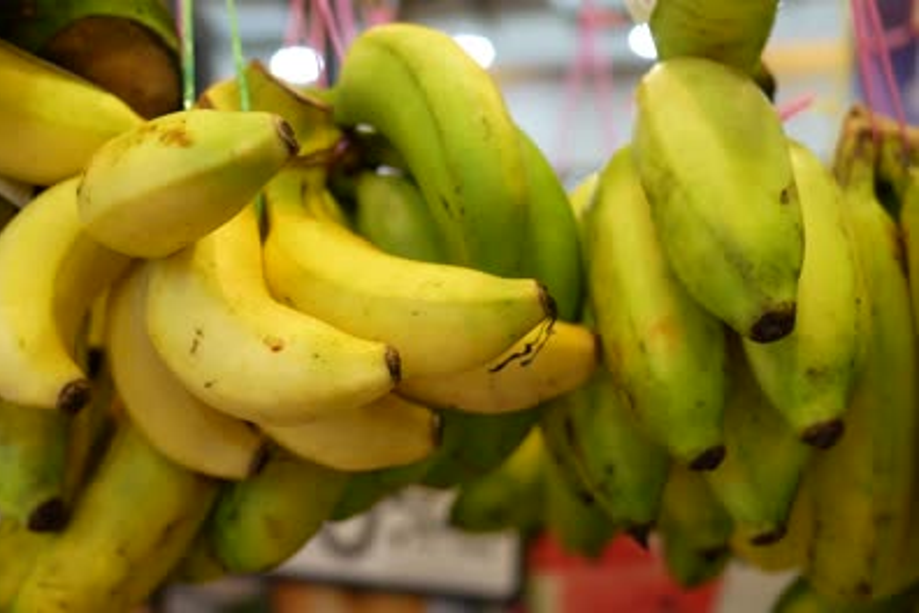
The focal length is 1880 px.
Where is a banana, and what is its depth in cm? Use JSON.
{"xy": [653, 323], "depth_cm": 72.9}
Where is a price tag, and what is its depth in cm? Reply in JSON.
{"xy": [411, 551], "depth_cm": 134.2}
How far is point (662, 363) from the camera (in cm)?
71.9
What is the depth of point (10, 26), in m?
0.756
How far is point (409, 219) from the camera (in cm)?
76.9
